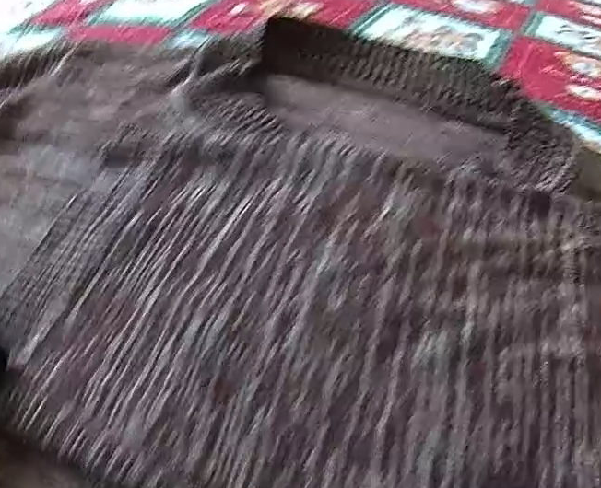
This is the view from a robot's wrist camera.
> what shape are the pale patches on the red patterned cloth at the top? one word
rectangular
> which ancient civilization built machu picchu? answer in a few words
the inca civilization
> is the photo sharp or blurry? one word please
blurry
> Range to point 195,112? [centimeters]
24.9
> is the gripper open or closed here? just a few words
can't tell, gripper isn't clearly visible
